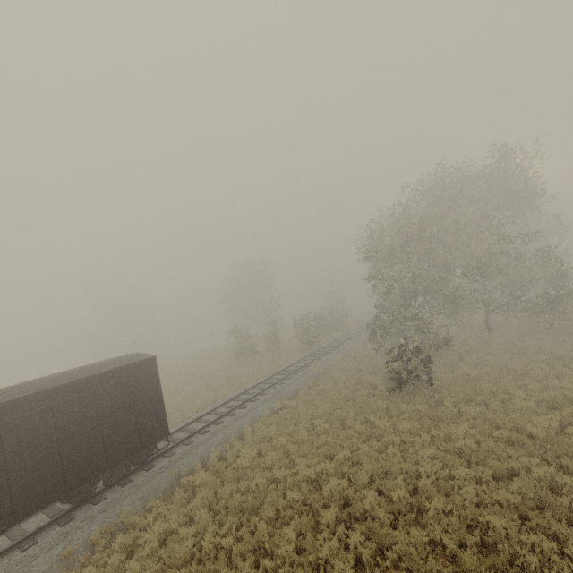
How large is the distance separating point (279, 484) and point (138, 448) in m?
6.04

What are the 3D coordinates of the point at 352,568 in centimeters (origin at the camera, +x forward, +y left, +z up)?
(714, -164, -704)

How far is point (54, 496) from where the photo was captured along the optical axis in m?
9.52

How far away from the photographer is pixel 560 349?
17.9 m

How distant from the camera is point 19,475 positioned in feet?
29.3

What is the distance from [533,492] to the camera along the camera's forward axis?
26.0 feet

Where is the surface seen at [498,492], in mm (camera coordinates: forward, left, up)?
(8047, -5947, -5796)

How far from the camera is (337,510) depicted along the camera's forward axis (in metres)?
8.38

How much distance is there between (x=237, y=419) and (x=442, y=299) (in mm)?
16974

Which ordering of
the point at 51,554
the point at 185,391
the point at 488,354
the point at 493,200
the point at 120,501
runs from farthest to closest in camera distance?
the point at 185,391 → the point at 493,200 → the point at 488,354 → the point at 120,501 → the point at 51,554

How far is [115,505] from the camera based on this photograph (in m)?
10.8

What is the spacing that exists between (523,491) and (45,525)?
598 inches

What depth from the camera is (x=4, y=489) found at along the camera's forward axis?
8648mm

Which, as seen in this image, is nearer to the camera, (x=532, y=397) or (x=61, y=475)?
(x=61, y=475)

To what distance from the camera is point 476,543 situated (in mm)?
6984

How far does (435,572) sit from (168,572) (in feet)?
22.3

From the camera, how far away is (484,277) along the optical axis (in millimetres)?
21391

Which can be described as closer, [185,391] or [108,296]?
[185,391]

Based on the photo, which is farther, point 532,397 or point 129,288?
point 129,288

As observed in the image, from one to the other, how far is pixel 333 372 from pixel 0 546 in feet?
61.3

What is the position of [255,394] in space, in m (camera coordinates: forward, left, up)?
(19.33, 2.08, -7.28)

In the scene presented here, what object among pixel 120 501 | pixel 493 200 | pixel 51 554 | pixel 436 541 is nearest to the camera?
pixel 436 541
